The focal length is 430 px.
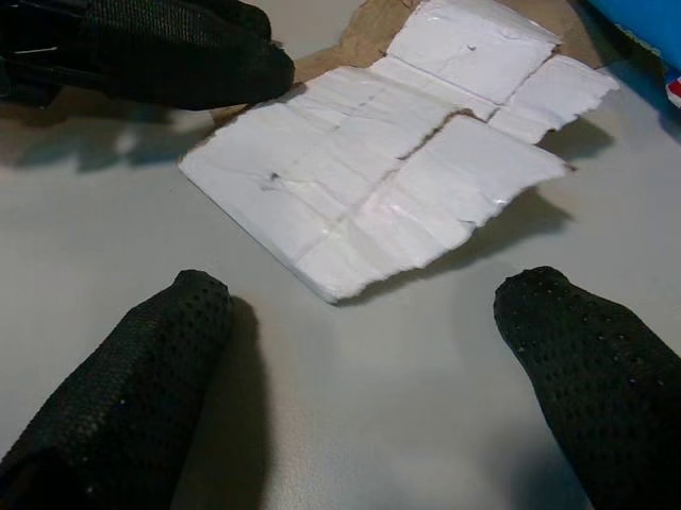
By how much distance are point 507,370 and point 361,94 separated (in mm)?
93

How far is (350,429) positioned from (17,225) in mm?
102

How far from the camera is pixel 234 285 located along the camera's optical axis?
0.345 ft

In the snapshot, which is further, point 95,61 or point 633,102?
point 633,102

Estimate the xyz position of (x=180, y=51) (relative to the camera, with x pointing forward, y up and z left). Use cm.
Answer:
(11.2, 5.2, 4.1)

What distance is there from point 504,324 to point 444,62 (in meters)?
0.10

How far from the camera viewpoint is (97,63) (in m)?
0.11

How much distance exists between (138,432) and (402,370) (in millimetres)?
52

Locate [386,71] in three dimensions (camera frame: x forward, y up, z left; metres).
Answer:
(0.151, 0.063, -0.017)

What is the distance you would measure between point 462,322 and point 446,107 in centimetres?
6.4

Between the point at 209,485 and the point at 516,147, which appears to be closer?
the point at 209,485

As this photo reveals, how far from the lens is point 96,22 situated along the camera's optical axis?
10.3 centimetres

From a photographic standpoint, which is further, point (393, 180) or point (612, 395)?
point (393, 180)

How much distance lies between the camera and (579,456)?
0.232 ft

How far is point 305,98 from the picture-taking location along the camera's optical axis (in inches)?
5.45

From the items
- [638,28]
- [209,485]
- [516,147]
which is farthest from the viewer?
[638,28]

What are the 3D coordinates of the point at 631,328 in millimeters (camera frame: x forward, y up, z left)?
(67, -12, -46)

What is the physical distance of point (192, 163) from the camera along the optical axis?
12.7 cm

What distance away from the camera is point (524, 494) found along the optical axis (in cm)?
7.8

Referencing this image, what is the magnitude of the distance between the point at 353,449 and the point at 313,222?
0.05 m

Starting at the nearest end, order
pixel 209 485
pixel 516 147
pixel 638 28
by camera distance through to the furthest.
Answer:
pixel 209 485, pixel 516 147, pixel 638 28

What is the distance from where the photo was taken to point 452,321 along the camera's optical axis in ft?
0.32

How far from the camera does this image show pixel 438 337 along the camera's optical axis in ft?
0.31
